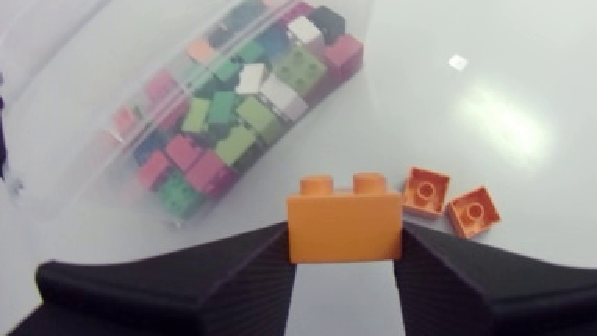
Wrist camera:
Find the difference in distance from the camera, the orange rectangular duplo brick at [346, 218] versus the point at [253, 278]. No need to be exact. about 26 mm
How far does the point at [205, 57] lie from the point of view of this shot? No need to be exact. about 149 mm
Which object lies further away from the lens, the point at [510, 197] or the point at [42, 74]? the point at [42, 74]
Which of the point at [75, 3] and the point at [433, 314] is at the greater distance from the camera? the point at [75, 3]
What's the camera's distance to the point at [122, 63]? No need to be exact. about 393 mm
